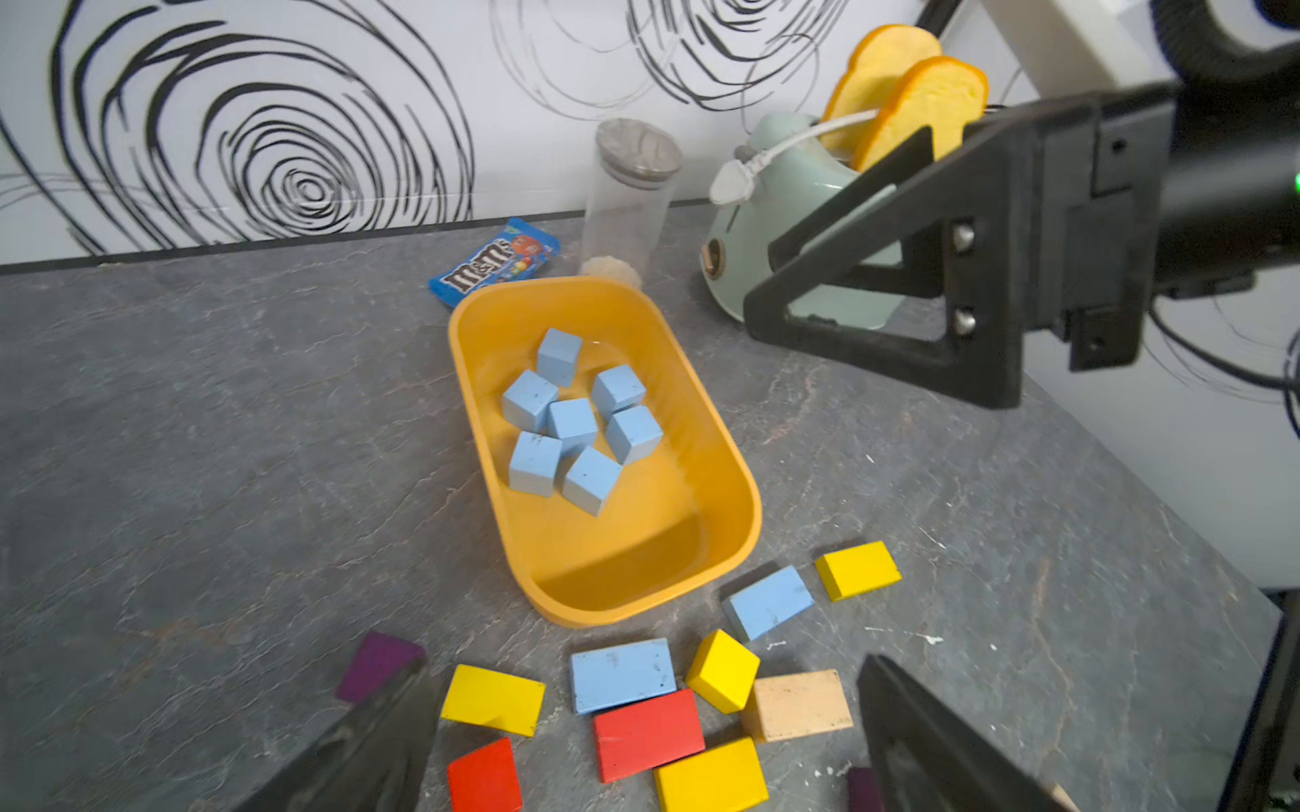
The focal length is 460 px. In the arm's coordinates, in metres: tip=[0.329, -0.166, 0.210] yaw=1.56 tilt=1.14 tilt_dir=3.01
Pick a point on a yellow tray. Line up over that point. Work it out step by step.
Yellow tray: pixel (674, 531)
Where the gripper would land: (550, 737)
Gap right in the image ~ 0.076 m
Gap up in the image ~ 0.121 m
Image right, in the arm's axes = (cos(yaw), sin(yaw)) = (cos(1.56), sin(1.56)) = (0.011, 1.000)
Image up, in the arm's axes = (-sin(yaw), cos(yaw)) = (-1.000, 0.011)
Move = gap right * image right + gap up * image up = 0.076 * (0.011, 1.000) + 0.121 * (-1.000, 0.011) = (-0.120, 0.077) m
New position = tip + move = (0.329, -0.166) + (-0.120, 0.077) = (0.209, -0.089) m
Distance to move = sqrt((-0.120)**2 + 0.077**2) = 0.143 m
Lined up to begin with (within 0.02 m)? 0.143 >= 0.02, so no
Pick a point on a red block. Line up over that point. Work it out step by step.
Red block: pixel (647, 734)
Where the gripper would land: (550, 737)
Gap right in the image ~ 0.052 m
Gap up in the image ~ 0.002 m
Image right, in the arm's axes = (cos(yaw), sin(yaw)) = (cos(1.56), sin(1.56)) = (0.011, 1.000)
Image up, in the arm's axes = (-sin(yaw), cos(yaw)) = (-1.000, 0.011)
Move = gap right * image right + gap up * image up = 0.052 * (0.011, 1.000) + 0.002 * (-1.000, 0.011) = (-0.001, 0.052) m
New position = tip + move = (0.329, -0.166) + (-0.001, 0.052) = (0.328, -0.114) m
Distance to move = sqrt((-0.001)**2 + 0.052**2) = 0.052 m
Lined up to begin with (within 0.02 m)? 0.052 >= 0.02, so no
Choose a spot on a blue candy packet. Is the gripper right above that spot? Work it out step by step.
Blue candy packet: pixel (508, 260)
Where the gripper would land: (550, 737)
Gap right in the image ~ -0.089 m
Gap up in the image ~ 0.359 m
Image right, in the arm's axes = (cos(yaw), sin(yaw)) = (cos(1.56), sin(1.56)) = (0.011, 1.000)
Image up, in the arm's axes = (-sin(yaw), cos(yaw)) = (-1.000, 0.011)
Move = gap right * image right + gap up * image up = -0.089 * (0.011, 1.000) + 0.359 * (-1.000, 0.011) = (-0.360, -0.085) m
New position = tip + move = (0.329, -0.166) + (-0.360, -0.085) = (-0.031, -0.251) m
Distance to move = sqrt((-0.360)**2 + (-0.085)**2) = 0.370 m
Lined up (within 0.02 m)? 0.370 >= 0.02, so no
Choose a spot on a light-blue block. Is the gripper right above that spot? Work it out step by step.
Light-blue block: pixel (620, 674)
Where the gripper would land: (550, 737)
Gap right in the image ~ 0.036 m
Gap up in the image ~ 0.028 m
Image right, in the arm's axes = (cos(yaw), sin(yaw)) = (cos(1.56), sin(1.56)) = (0.011, 1.000)
Image up, in the arm's axes = (-sin(yaw), cos(yaw)) = (-1.000, 0.011)
Move = gap right * image right + gap up * image up = 0.036 * (0.011, 1.000) + 0.028 * (-1.000, 0.011) = (-0.028, 0.036) m
New position = tip + move = (0.329, -0.166) + (-0.028, 0.036) = (0.301, -0.130) m
Distance to move = sqrt((-0.028)**2 + 0.036**2) = 0.046 m
Lined up (within 0.02 m)? 0.046 >= 0.02, so no
